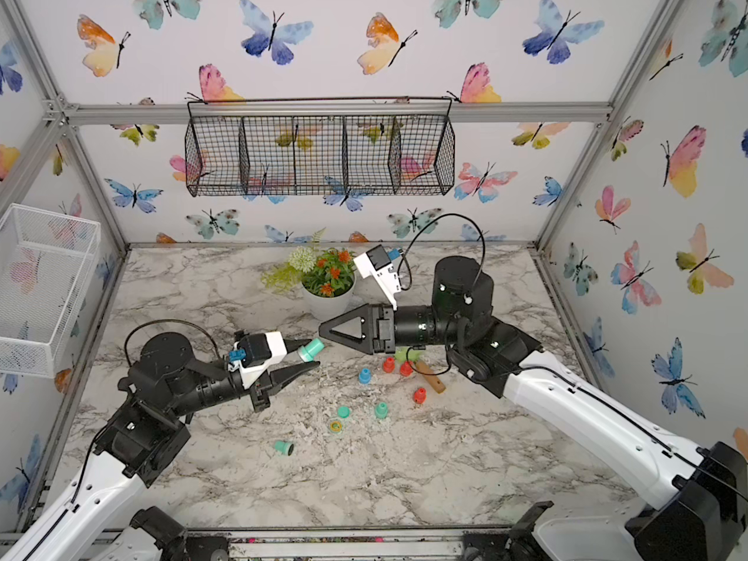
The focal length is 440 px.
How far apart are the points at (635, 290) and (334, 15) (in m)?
0.82
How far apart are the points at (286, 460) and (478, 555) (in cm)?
36.8
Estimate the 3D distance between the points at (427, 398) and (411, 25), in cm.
74.8
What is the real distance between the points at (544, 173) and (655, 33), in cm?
33.7
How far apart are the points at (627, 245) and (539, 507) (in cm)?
59.6
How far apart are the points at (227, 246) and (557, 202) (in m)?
0.89
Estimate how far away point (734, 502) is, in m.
0.42
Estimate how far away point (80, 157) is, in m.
1.02
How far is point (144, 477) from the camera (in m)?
0.49
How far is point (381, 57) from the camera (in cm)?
88.9
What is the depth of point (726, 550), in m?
0.43
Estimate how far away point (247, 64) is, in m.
0.90
